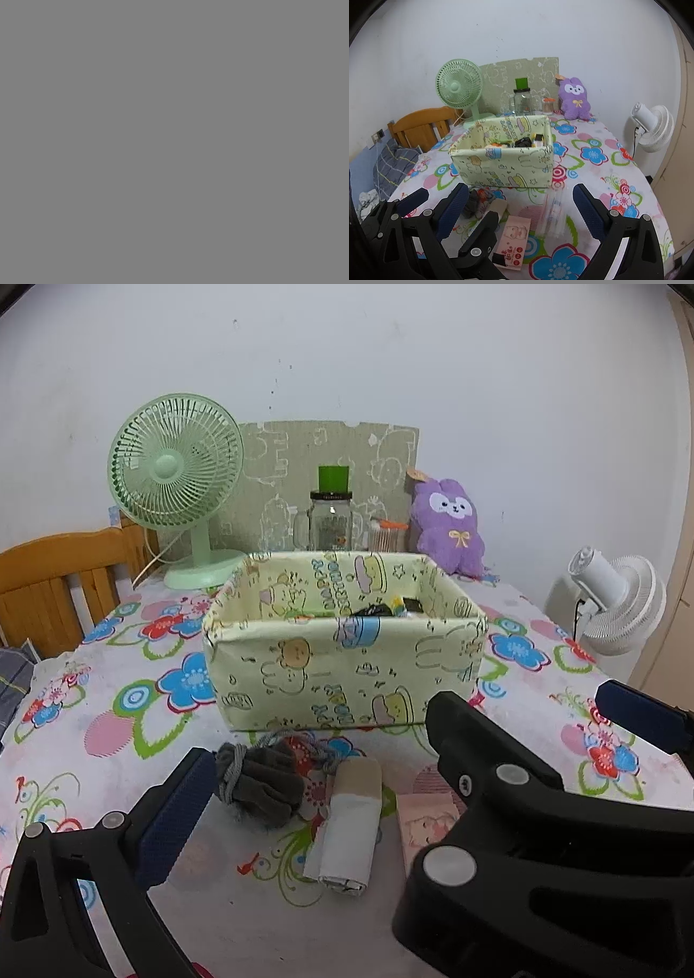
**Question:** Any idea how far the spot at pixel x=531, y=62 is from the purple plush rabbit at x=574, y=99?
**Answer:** Around 27.7 centimetres.

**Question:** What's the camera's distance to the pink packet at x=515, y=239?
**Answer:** Around 16.2 centimetres.

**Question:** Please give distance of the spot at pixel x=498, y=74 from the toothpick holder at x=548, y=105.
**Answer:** Around 29.9 centimetres.

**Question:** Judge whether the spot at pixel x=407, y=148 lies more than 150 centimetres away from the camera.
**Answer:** No.

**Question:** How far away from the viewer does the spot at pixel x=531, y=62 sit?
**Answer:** Around 54.9 centimetres.

